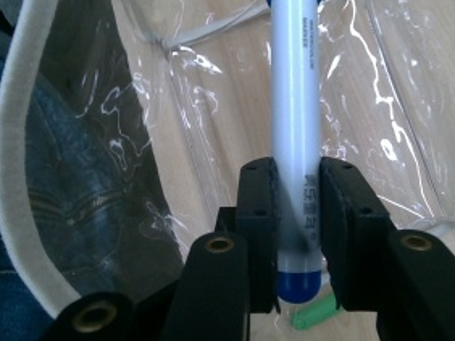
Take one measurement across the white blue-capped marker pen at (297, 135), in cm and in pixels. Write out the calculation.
Actual size ≈ 1.5 cm
Opposite edges: (271, 135), (318, 135)
Apparent size = 318 − 271 = 47 px
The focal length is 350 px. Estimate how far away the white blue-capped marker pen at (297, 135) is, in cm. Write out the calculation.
Depth = focal length × actual size ÷ apparent size = 350 × 1.5 ÷ 47 = 11.2 cm
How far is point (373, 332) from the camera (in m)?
0.301
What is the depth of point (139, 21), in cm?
31.5
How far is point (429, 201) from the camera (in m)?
0.312
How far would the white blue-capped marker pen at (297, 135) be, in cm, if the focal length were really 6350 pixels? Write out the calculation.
Depth = focal length × actual size ÷ apparent size = 6350 × 1.5 ÷ 47 = 202.7 cm
